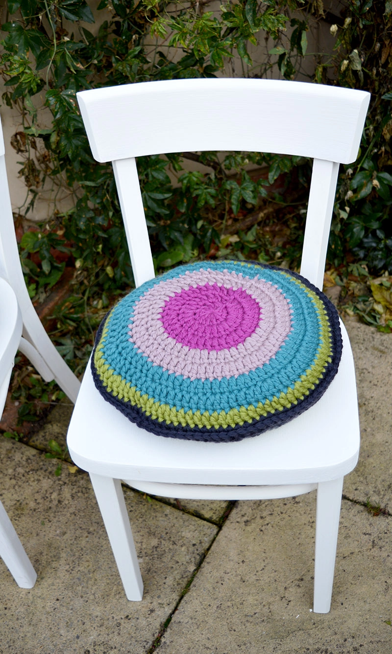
the white wooden chair at (292, 440) distance from viewpoint: 111.8 centimeters.
distance from the round crochet cushion at (217, 351) to the surface at (255, 387): 7.7 centimeters.
camera-to-chair seat at (223, 462) distance: 110.3 centimeters.
estimated depth of the round crochet cushion at (217, 351): 111.8 centimeters.
the chair backrest at (225, 129) depth (from camera): 128.0 centimeters.
